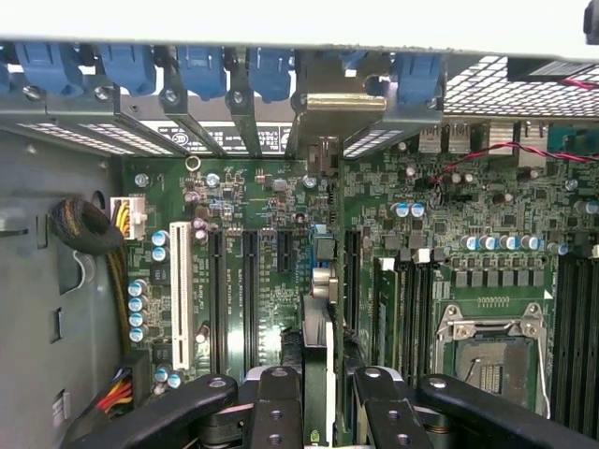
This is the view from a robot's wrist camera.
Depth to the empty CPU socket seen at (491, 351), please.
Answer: Approximately 9.4 inches.
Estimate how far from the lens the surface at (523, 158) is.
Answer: Looks like 8.0 inches.
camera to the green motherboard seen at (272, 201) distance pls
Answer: About 8.8 inches from the camera.
